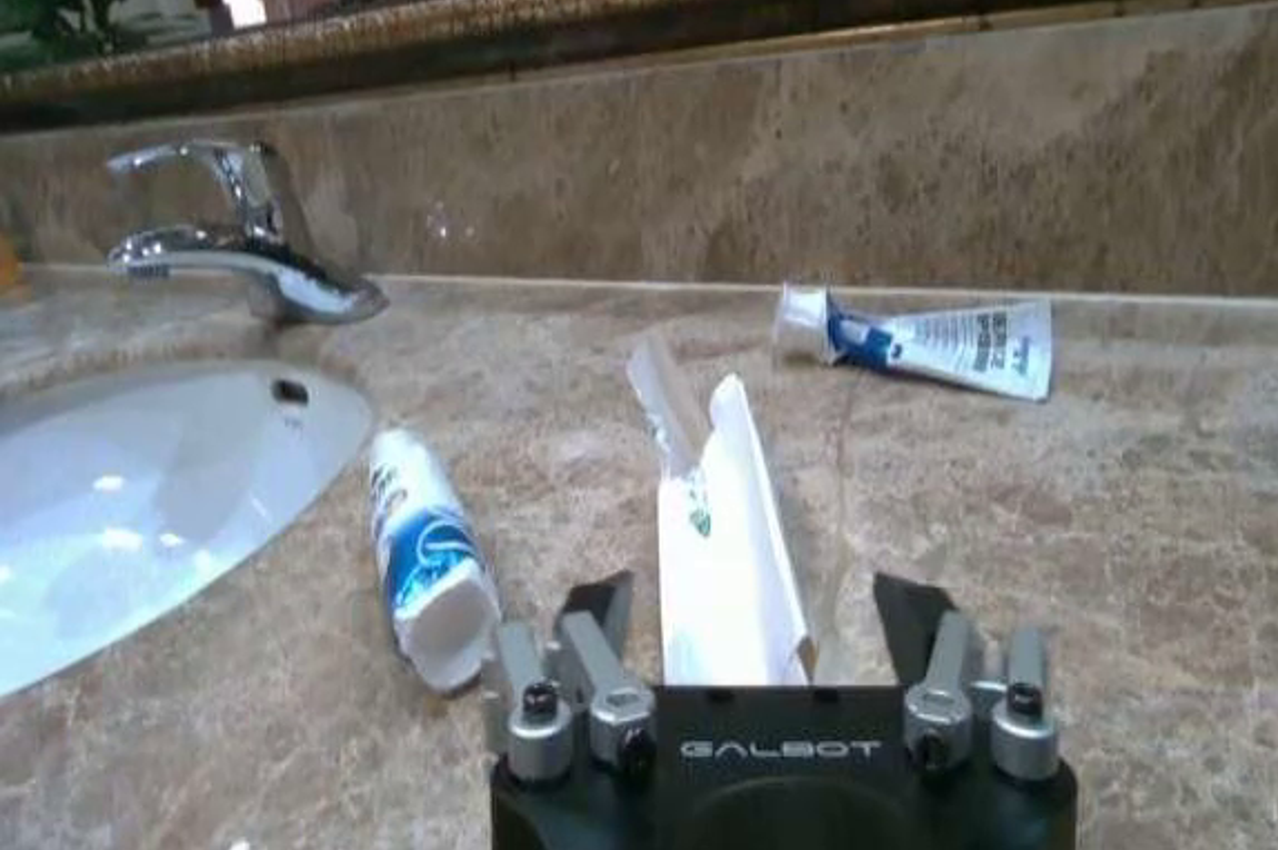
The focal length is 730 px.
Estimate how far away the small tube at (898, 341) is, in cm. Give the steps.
Physical span ≈ 14.7 cm
Edge pixels: (773, 334), (1049, 351)
Apparent span = √((1049 − 773)² + (351 − 334)²) = 277 px
Depth = focal length × physical span ÷ apparent span = 730 × 14.7 ÷ 277 = 38.7 cm
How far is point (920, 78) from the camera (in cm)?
43.5
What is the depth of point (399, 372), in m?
0.506
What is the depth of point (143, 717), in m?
0.278
